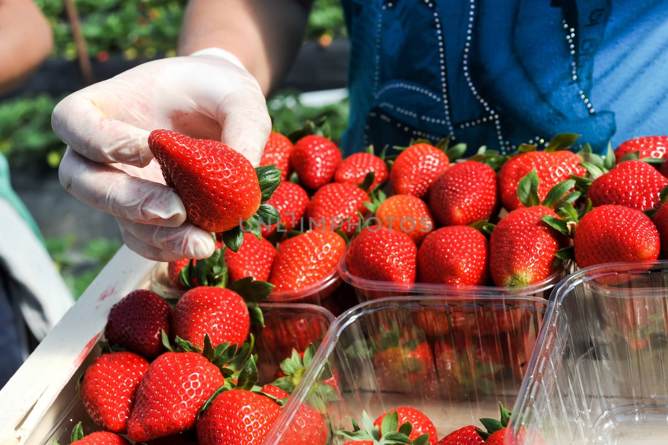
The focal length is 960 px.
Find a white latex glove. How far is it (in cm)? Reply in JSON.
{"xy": [127, 154], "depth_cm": 43.4}
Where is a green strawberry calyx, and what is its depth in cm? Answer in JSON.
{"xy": [262, 212], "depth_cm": 43.4}
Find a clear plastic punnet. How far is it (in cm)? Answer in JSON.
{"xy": [416, 363], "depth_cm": 46.6}
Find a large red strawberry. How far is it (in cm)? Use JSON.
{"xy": [212, 179], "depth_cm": 40.7}
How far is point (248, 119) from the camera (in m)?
0.458
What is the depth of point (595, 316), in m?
0.433
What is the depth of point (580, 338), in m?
0.432
